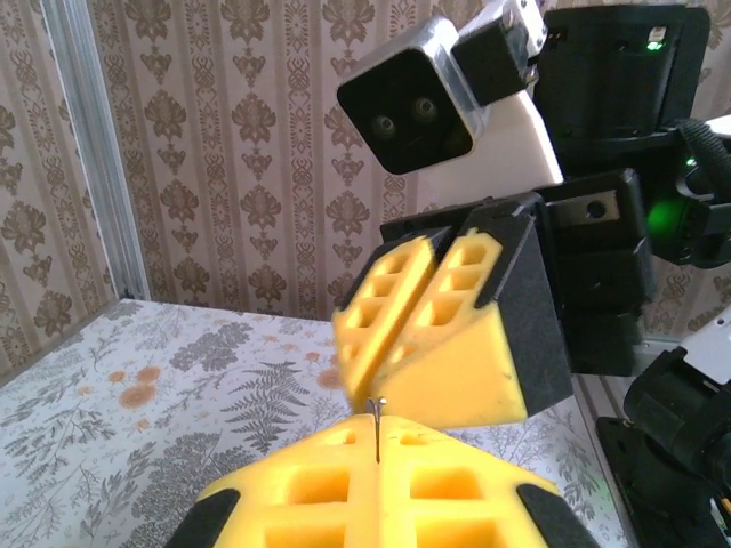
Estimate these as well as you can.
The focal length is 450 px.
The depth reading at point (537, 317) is 5 inches.
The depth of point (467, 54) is 5 inches.
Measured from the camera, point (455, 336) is 4 inches away.
